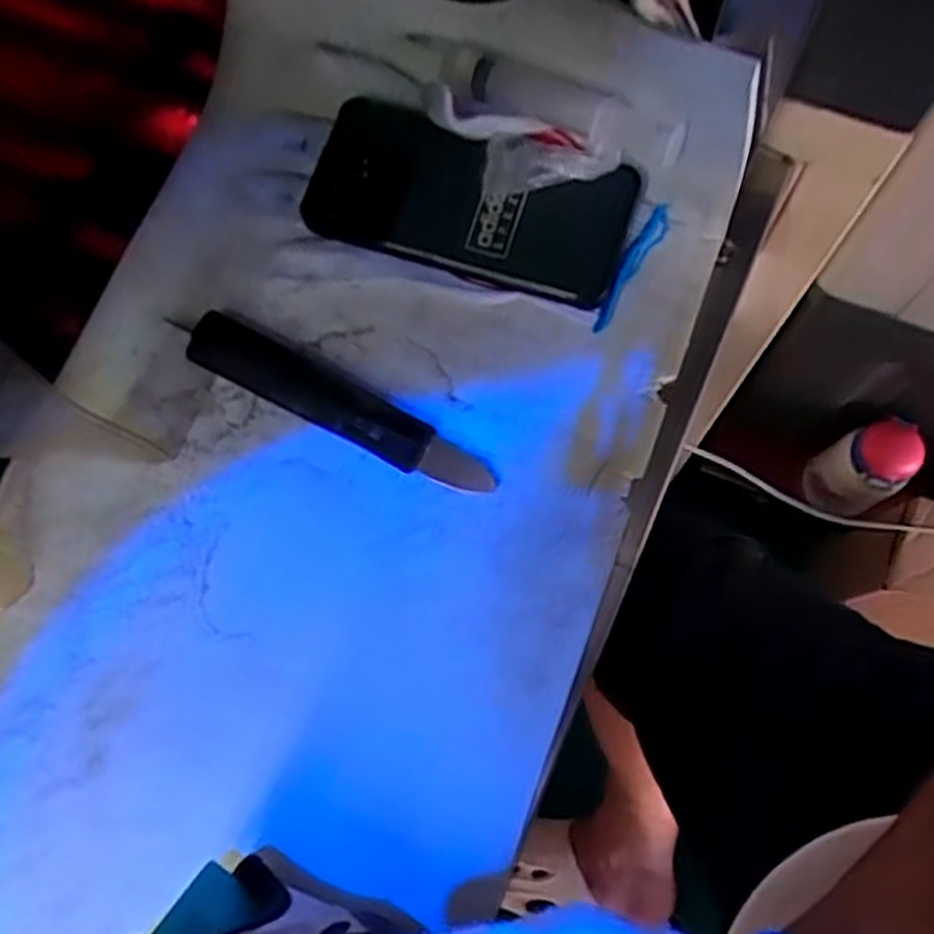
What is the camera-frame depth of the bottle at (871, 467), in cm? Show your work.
Opposite edges: (806, 501), (922, 436)
Physical span parallel to the image plane ~ 14.7 cm
Span in the image = sqrt((922 - 806)**2 + (501 - 436)**2) = 133 px
Focal length ~ 860 px
Distance from the camera = focal length * physical span / span in the image = 860 * 14.7 / 133 = 95.1 cm
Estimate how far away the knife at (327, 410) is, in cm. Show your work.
Opposite edges: (193, 329), (495, 485)
Physical span parallel to the image plane ~ 17.0 cm
Span in the image = sqrt((495 - 193)**2 + (485 - 329)**2) = 340 px
Distance from the camera = focal length * physical span / span in the image = 860 * 17.0 / 340 = 43.0 cm
